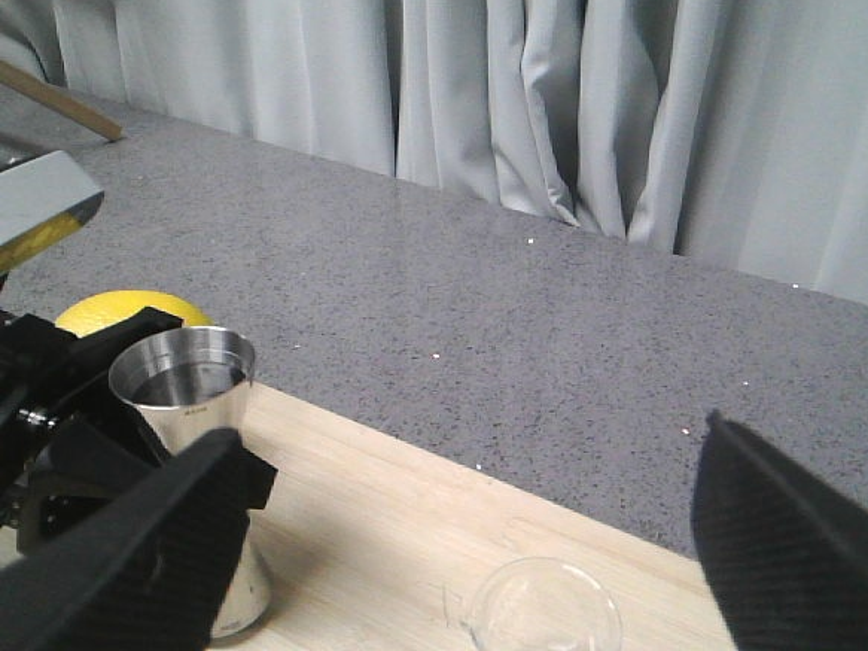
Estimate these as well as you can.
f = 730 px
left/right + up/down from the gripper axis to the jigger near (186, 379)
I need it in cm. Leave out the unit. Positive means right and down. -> -10.6, 5.7
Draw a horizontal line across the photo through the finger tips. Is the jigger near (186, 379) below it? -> No.
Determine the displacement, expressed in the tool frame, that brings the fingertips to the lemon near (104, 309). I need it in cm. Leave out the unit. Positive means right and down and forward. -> -19.2, 7.8, 25.4
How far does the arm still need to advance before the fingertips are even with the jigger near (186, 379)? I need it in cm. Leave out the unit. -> 13.9
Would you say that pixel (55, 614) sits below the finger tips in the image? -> Yes.
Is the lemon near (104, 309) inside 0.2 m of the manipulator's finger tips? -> No.
